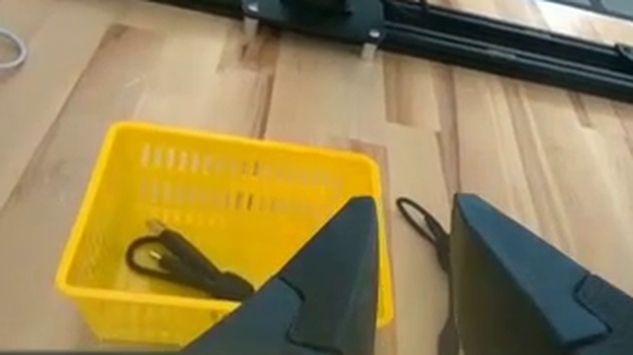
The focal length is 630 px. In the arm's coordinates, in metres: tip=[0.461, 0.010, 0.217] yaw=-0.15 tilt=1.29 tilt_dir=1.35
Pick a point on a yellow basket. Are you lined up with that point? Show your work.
Yellow basket: at (246, 193)
Spot straight below the gripper: below the image
Gap right in the image ~ -0.031 m
Gap up in the image ~ 0.197 m
Image right, in the arm's axes = (cos(yaw), sin(yaw)) = (cos(-0.15), sin(-0.15)) = (0.989, -0.149)
Image up, in the arm's axes = (-sin(yaw), cos(yaw)) = (0.149, 0.989)
Move = gap right * image right + gap up * image up = -0.031 * (0.989, -0.149) + 0.197 * (0.149, 0.989) = (-0.001, 0.199) m
Goal = tip + move = (0.461, 0.010) + (-0.001, 0.199) = (0.460, 0.209) m
Distance to move = sqrt((-0.001)**2 + 0.199**2) = 0.199 m
Lined up (within 0.02 m)? 0.199 >= 0.02, so no
